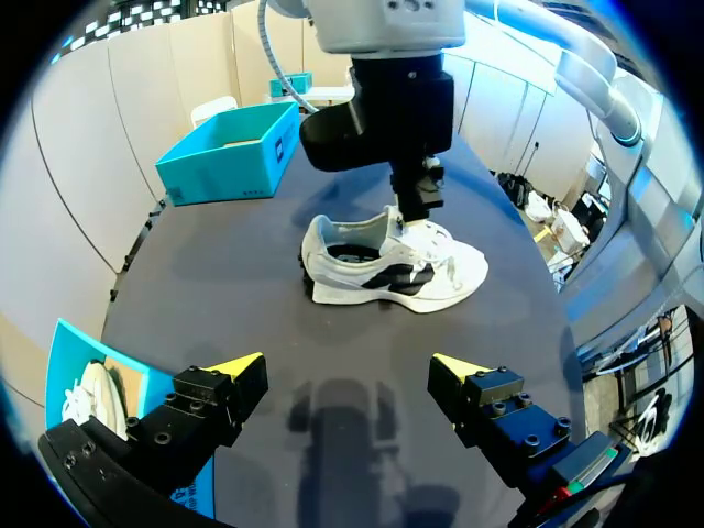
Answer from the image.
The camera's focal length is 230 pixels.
- What depth does the camera see the point at column 419, row 340 at (mm)? Tell me briefly.
- 309 mm.
- Say the depth of the shoe at pixel column 369, row 275. Measure in mm. Tell me briefly.
- That's 285 mm.
- The point at column 228, row 267 and the point at column 520, row 356: which is further from the camera? Tell me briefly.
- The point at column 228, row 267 is the farther one.
- I'd like the distance from the camera to the point at column 230, row 315. Measure in mm. Tell me briefly.
- Looks like 319 mm.
- whats closer to the camera the point at column 414, row 455 or the point at column 176, row 259
Tell me briefly.
- The nearer one is the point at column 414, row 455.
- What depth would a depth sensor at the camera report for the point at column 512, row 298 (mm)? Tell me briefly.
- 351 mm.
- Please determine how far apart the point at column 414, row 455 and the shoe at pixel column 369, row 275 are. Measure in mm. Tell me briefly.
- 244 mm
- Between the point at column 228, row 267 and the point at column 512, row 298, what's the distance (mm)? Tell me briefly.
- The distance is about 517 mm.
